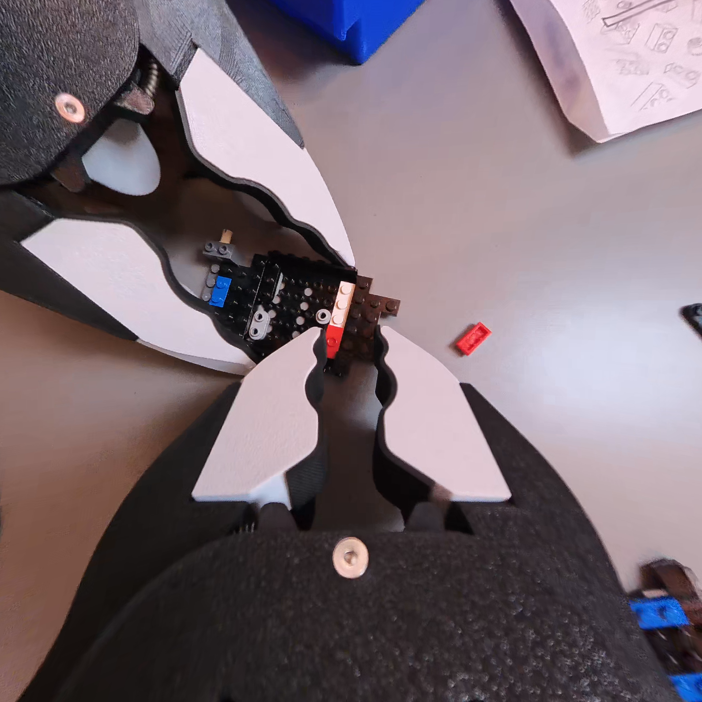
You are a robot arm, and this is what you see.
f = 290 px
Question: Given 9 cm, is pixel (565, 641) nearer the camera than that?
Answer: yes

Question: How far away from the viewer does pixel (3, 672) sit?
Answer: 14.5 cm or so.

Question: Check whether the distance from the camera to pixel (411, 73) exceeds 9.6 cm.
Answer: yes

Question: In this image, which is closer: pixel (517, 144) or pixel (134, 188)?
Answer: That would be pixel (134, 188).

Question: In this photo, does pixel (329, 412) lie less than 22 cm from the point the shot was taken from?
Answer: yes

Question: Could you estimate how far pixel (565, 35) is from the camera?
Answer: The camera is 14.8 cm from pixel (565, 35).

